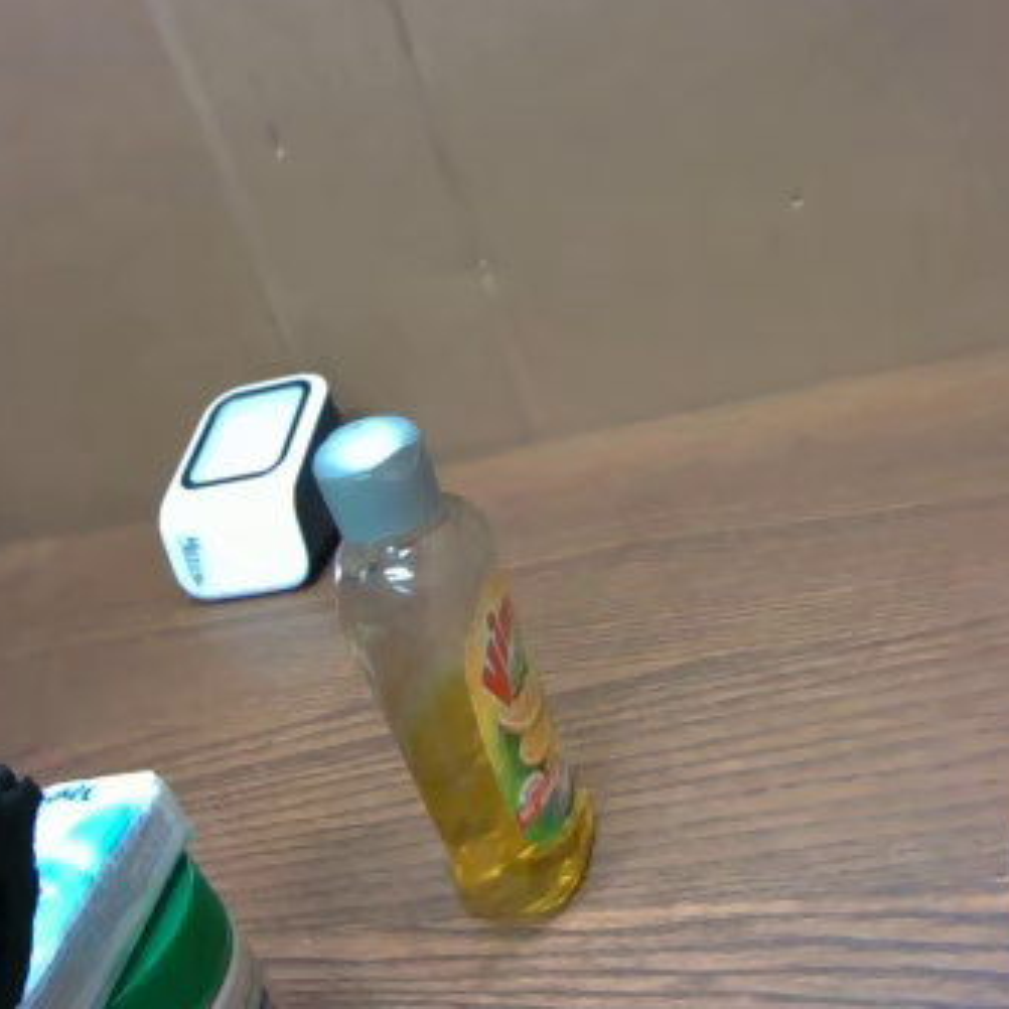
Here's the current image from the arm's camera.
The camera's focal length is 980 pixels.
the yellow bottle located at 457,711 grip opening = 48 millimeters.
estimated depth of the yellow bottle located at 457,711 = 288 millimeters.
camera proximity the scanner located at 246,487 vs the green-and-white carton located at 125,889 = The green-and-white carton.
